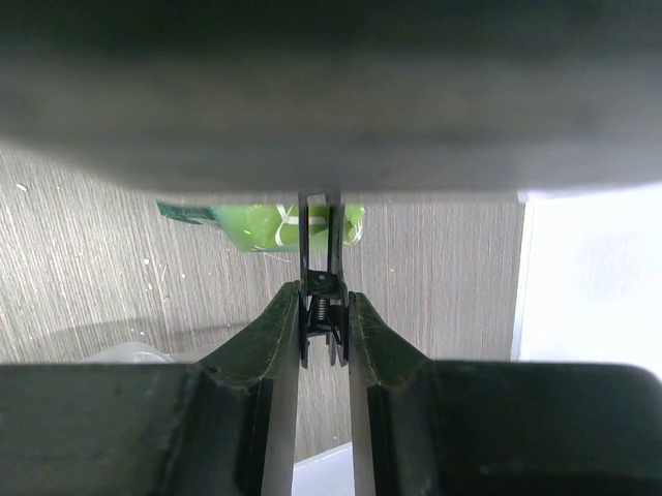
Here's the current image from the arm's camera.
The distance between the lens and pixel x=87, y=230 is 11.7 inches.
The distance between the lens and pixel x=450, y=253 is 17.9 inches.
The distance between the lens and pixel x=627, y=350 is 17.6 inches.
The distance between the lens and pixel x=440, y=242 is 17.5 inches.
The distance between the lens and pixel x=392, y=343 is 3.6 inches.
